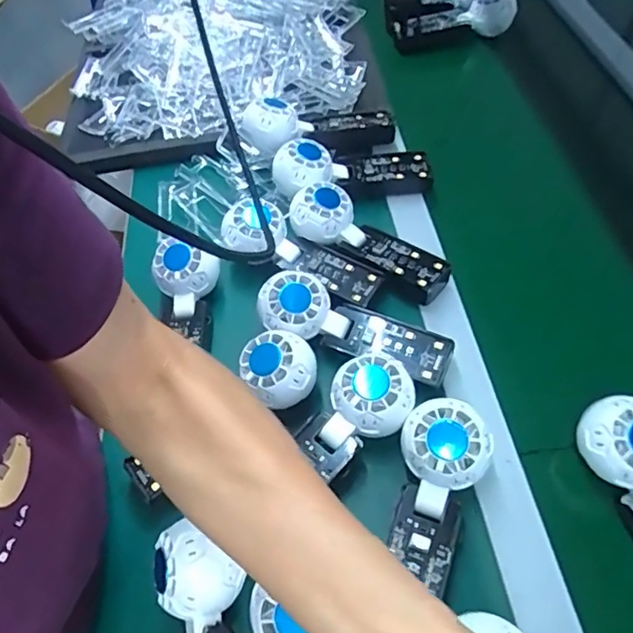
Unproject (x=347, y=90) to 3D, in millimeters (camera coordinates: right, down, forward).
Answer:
(38, -283, 683)

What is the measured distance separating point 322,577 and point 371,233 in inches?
14.55

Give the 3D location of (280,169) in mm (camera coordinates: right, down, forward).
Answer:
(-39, -157, 578)

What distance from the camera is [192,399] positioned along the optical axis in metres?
0.276

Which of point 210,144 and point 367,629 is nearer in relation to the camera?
point 367,629

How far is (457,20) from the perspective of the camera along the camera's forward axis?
2.720 feet

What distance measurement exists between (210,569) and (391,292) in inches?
11.35

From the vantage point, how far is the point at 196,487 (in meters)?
0.269

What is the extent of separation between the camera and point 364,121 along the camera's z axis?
0.639 metres

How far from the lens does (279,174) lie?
0.582 meters

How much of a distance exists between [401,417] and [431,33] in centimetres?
67.6

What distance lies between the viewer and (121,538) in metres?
0.402

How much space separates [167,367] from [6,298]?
0.321 ft

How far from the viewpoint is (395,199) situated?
0.608m

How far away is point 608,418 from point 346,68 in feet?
1.809

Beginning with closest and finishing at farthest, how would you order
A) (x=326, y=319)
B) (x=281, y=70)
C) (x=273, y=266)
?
(x=326, y=319) → (x=273, y=266) → (x=281, y=70)

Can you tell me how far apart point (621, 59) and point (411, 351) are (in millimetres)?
603

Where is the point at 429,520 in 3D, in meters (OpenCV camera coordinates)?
(0.078, 0.141, 0.387)

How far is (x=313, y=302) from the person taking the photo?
473 mm

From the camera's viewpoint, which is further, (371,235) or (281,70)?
(281,70)

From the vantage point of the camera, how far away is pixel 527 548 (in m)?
0.391

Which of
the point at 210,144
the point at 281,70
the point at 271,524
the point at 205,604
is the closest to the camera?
the point at 271,524

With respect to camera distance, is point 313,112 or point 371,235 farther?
point 313,112
